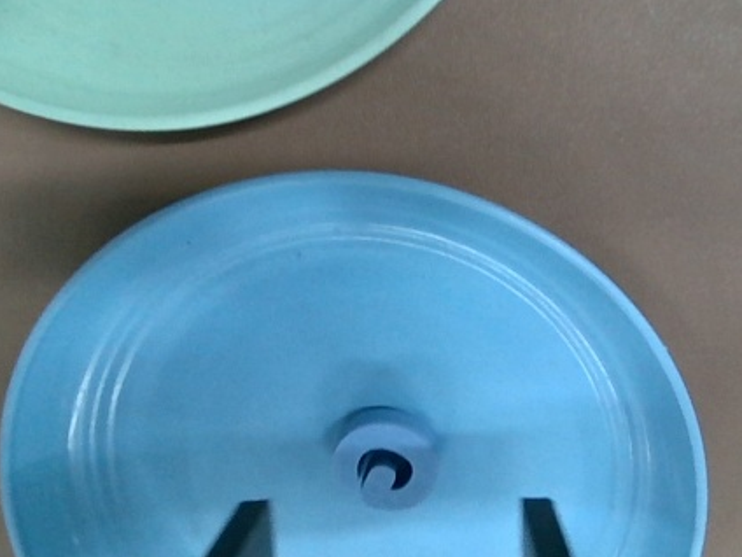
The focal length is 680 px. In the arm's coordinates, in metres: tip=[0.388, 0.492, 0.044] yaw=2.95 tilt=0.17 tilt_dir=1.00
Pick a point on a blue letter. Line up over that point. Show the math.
Blue letter: pixel (384, 459)
Spot straight below the gripper: (409, 459)
Gap right in the image ≈ -0.007 m
Gap up in the image ≈ 0.000 m
Image right, in the arm's axes = (cos(yaw), sin(yaw)) = (cos(2.95), sin(2.95)) = (-0.982, 0.190)
Image up, in the arm's axes = (-sin(yaw), cos(yaw)) = (-0.190, -0.982)
Move = gap right × image right + gap up × image up = -0.007 × (-0.982, 0.190) + 0.000 × (-0.190, -0.982) = (0.007, -0.001) m
Goal = tip + move = (0.388, 0.492) + (0.007, -0.001) = (0.395, 0.491) m
Distance to move = √(0.007² + (-0.001)²) = 0.007 m
Lined up before the move (within 0.02 m)? 0.007 < 0.02, so yes
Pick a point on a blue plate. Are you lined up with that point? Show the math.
Blue plate: pixel (191, 365)
Spot straight below the gripper: (409, 459)
Gap right in the image ≈ -0.061 m
Gap up in the image ≈ 0.028 m
Image right, in the arm's axes = (cos(yaw), sin(yaw)) = (cos(2.95), sin(2.95)) = (-0.982, 0.190)
Image up, in the arm's axes = (-sin(yaw), cos(yaw)) = (-0.190, -0.982)
Move = gap right × image right + gap up × image up = -0.061 × (-0.982, 0.190) + 0.028 × (-0.190, -0.982) = (0.055, -0.039) m
Goal = tip + move = (0.388, 0.492) + (0.055, -0.039) = (0.443, 0.453) m
Distance to move = √(0.055² + (-0.039)²) = 0.067 m
Lined up (within 0.02 m)? 0.067 ≥ 0.02, so no
